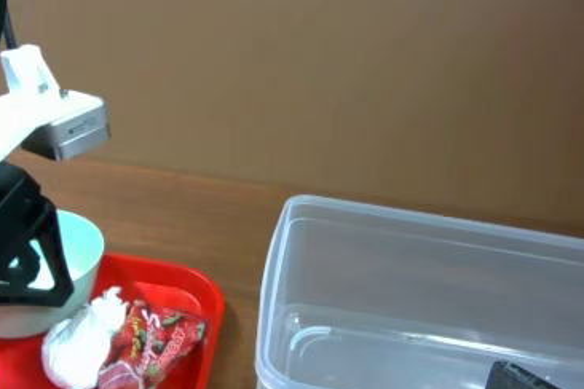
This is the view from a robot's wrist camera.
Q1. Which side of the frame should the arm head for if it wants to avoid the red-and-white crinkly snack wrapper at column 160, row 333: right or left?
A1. Right.

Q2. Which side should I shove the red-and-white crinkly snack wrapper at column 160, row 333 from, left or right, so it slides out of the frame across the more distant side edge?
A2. Left.

